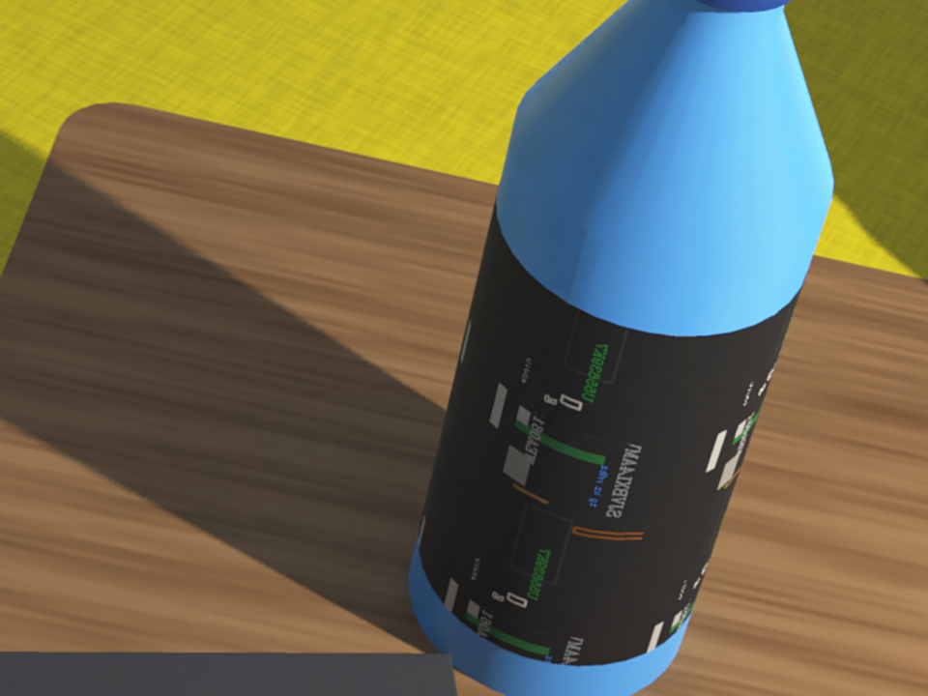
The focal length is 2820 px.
Okay, how far behind the spot at pixel (x=667, y=378) does the spot at pixel (x=520, y=62) sit? Answer in inches. No need to be exact.

10 inches

Straight-line distance, the spot at pixel (x=667, y=378) to the spot at pixel (x=431, y=487)? Answer in inches. No need to be exact.

4 inches

Estimate the distance from the camera to the spot at pixel (x=616, y=542). Answer in inches. No need to be exact.

24 inches

How far away from the viewer does the spot at pixel (x=431, y=487) sit? Answer in inches. No need to be exact.

26 inches

Camera distance of the spot at pixel (x=43, y=685)? Answer in inches. No need to be exact.

23 inches

Estimate the camera's range to the spot at pixel (x=552, y=540). Answer in inches. No need to be exact.

24 inches

